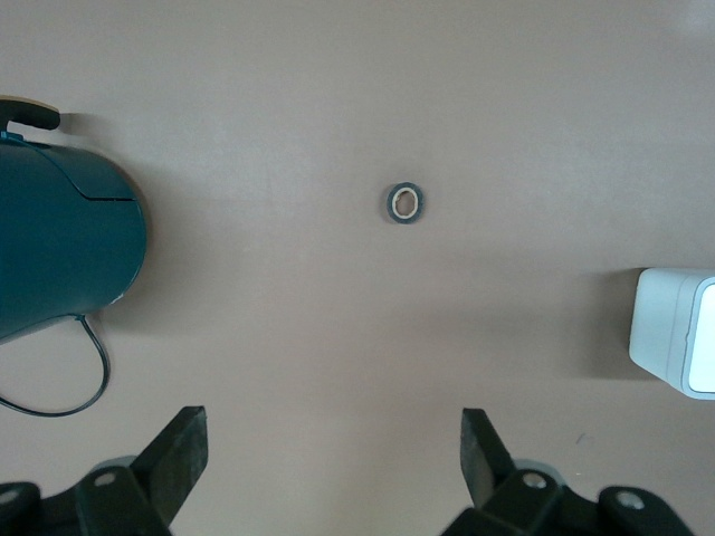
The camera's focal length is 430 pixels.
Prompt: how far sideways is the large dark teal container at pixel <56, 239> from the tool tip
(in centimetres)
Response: About 29.5 cm left, I think.

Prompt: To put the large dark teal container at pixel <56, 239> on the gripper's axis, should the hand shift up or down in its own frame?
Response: It's up.

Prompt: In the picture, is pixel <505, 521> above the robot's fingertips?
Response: No.

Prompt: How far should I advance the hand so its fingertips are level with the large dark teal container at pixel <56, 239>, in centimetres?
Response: Around 27.2 cm to go.

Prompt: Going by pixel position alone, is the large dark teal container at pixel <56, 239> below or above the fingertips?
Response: The large dark teal container at pixel <56, 239> appears above the fingertips in the photo.

